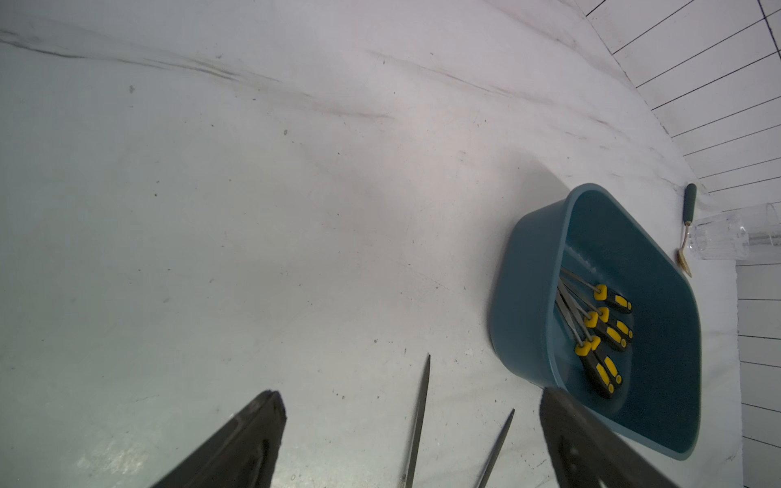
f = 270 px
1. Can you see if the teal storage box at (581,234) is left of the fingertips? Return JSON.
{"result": false}
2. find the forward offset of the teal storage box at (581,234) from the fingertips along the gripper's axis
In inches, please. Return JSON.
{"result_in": 7.5}
